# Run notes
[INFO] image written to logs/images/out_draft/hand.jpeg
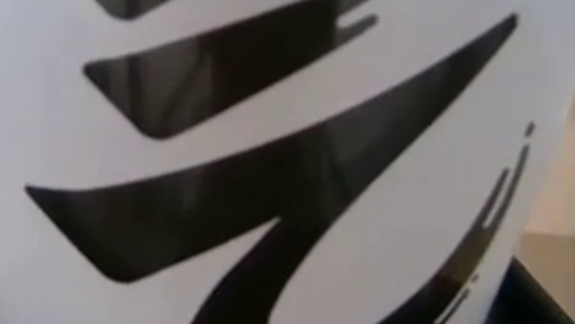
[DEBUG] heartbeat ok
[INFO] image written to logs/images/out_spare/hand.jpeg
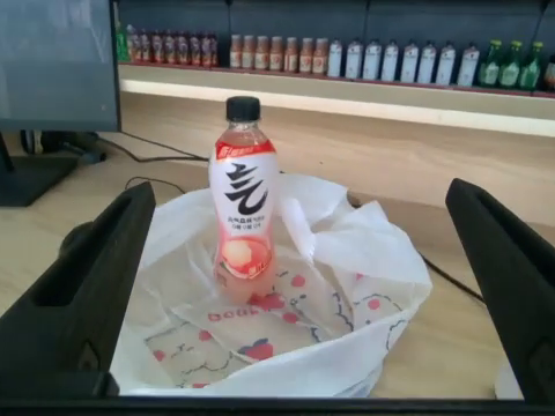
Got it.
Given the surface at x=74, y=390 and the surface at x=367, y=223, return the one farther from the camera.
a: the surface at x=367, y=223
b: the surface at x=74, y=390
a
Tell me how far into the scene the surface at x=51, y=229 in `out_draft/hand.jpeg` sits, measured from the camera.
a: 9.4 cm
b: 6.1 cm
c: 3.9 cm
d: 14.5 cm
b
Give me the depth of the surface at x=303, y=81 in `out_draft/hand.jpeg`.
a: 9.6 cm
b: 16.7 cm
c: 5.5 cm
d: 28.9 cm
c
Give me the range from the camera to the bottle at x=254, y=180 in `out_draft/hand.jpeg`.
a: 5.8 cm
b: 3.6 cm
a
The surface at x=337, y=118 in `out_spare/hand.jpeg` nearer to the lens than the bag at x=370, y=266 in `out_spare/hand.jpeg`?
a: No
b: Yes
a
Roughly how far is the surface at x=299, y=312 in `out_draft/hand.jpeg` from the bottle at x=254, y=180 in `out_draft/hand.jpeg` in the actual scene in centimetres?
1.5 cm.
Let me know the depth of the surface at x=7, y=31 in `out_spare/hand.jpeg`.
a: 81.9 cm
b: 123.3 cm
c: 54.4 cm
c
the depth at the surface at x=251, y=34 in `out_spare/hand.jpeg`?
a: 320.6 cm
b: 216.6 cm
b
